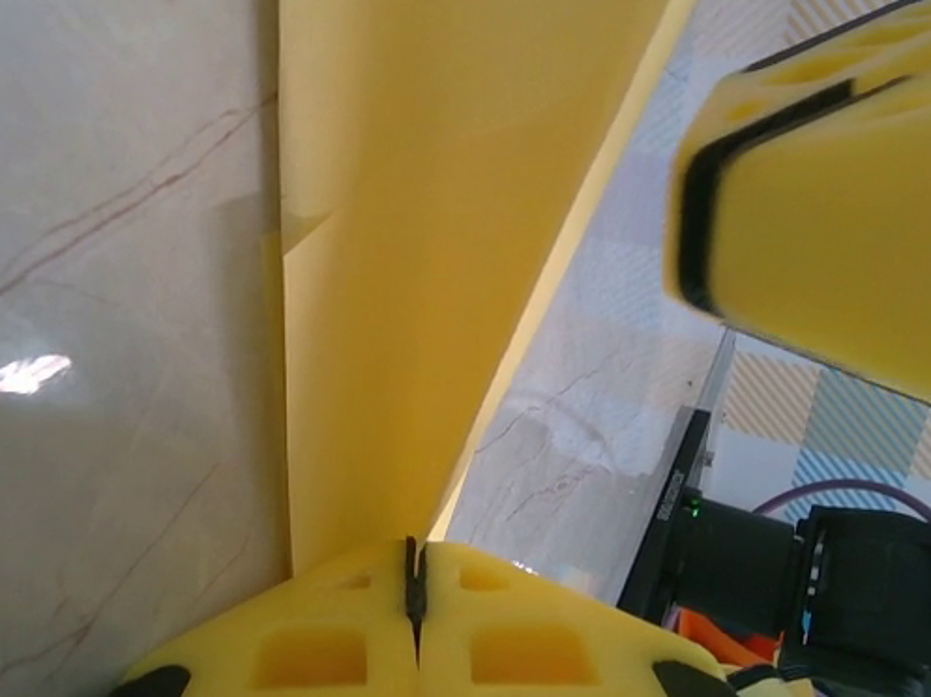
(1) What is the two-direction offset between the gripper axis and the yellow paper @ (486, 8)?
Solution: 0.007 metres to the right and 0.067 metres up
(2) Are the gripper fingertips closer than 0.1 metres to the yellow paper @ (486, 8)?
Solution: yes
